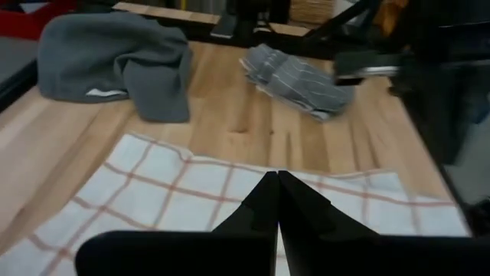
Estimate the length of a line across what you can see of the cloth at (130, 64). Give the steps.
Physical size ≈ 26.7 cm
Edges: (39, 44), (188, 77)
Size in pixels = √((188 − 39)² + (77 − 44)²) = 153 px
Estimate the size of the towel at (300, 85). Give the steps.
Physical size ≈ 21.7 cm
Edges: (244, 57), (344, 107)
Size in pixels = √((344 − 244)² + (107 − 57)²) = 112 px
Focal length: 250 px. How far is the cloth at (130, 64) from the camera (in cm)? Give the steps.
Depth = focal length × physical size ÷ size in pixels = 250 × 26.7 ÷ 153 = 43.6 cm
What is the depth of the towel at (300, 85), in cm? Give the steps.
Depth = focal length × physical size ÷ size in pixels = 250 × 21.7 ÷ 112 = 48.4 cm
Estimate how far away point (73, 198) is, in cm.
31.2
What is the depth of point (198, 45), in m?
0.610
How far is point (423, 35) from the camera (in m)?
0.203
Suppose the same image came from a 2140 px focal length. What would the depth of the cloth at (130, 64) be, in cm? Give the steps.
Depth = focal length × physical size ÷ size in pixels = 2140 × 26.7 ÷ 153 = 373.5 cm
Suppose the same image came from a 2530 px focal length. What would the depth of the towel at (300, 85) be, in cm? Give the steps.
Depth = focal length × physical size ÷ size in pixels = 2530 × 21.7 ÷ 112 = 490.2 cm
